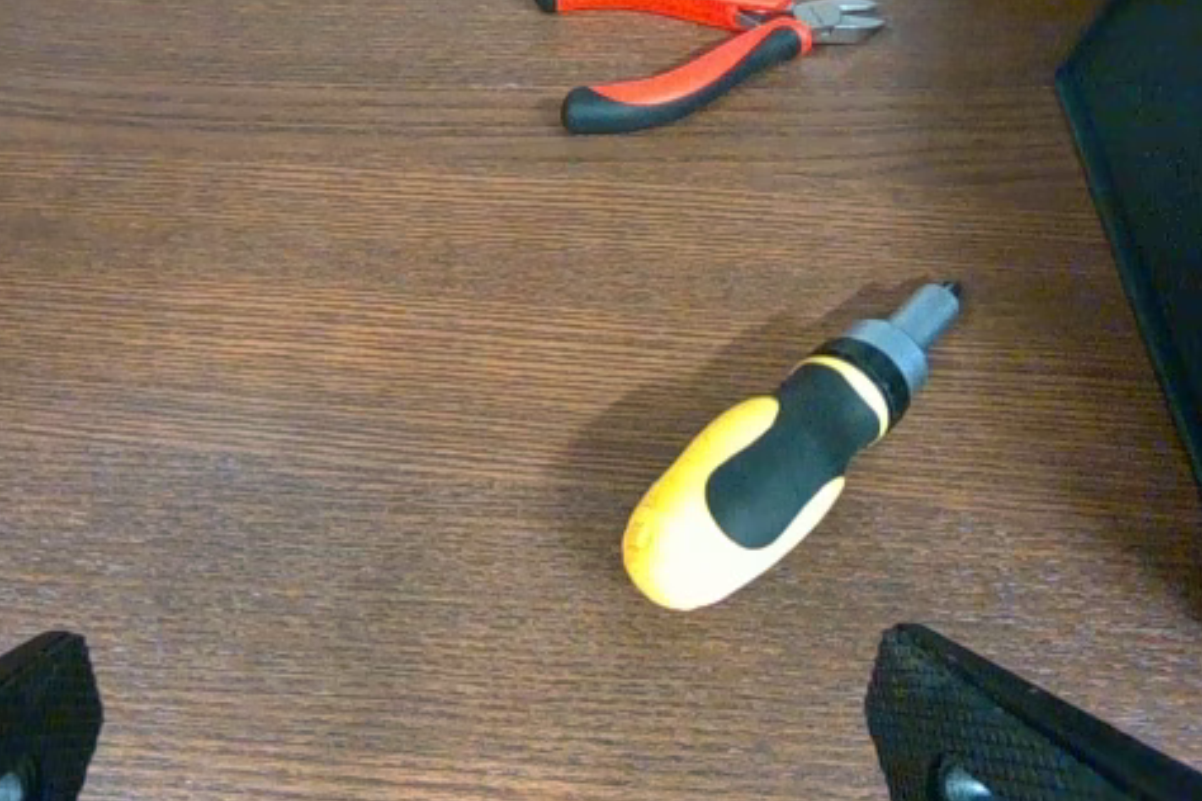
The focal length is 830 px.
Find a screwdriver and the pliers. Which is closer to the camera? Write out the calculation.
Screwdriver: at (744, 495), depth ≈ 16.3 cm
Pliers: at (782, 26), depth ≈ 25.2 cm
Compare the depths: 16.3 < 25.2
Closer to the camera: screwdriver
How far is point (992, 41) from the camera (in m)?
0.265
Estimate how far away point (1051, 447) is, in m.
0.198
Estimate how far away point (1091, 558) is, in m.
0.185
